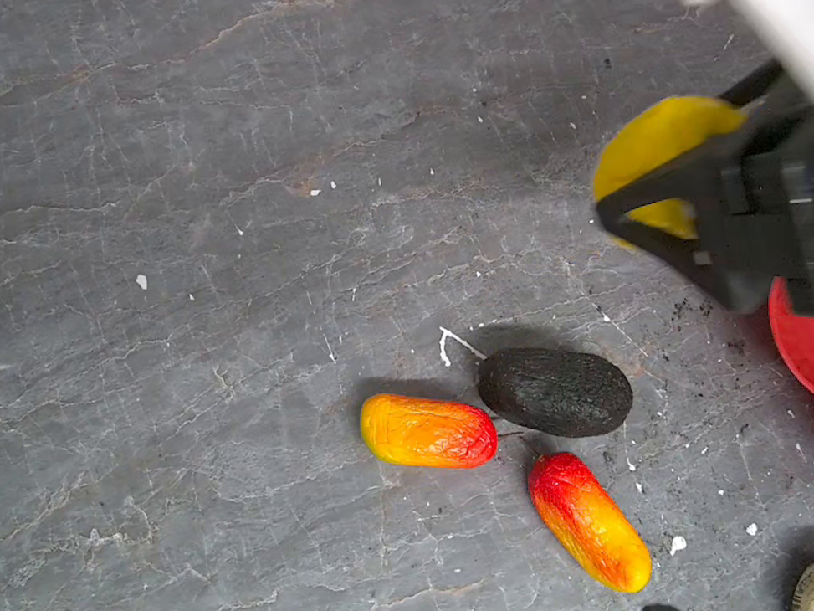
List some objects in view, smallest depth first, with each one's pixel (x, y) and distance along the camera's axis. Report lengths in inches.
- red and yellow fruit: [569, 499], 12.9 in
- red and yellow fruit: [402, 430], 12.9 in
- dark avocado: [556, 392], 12.9 in

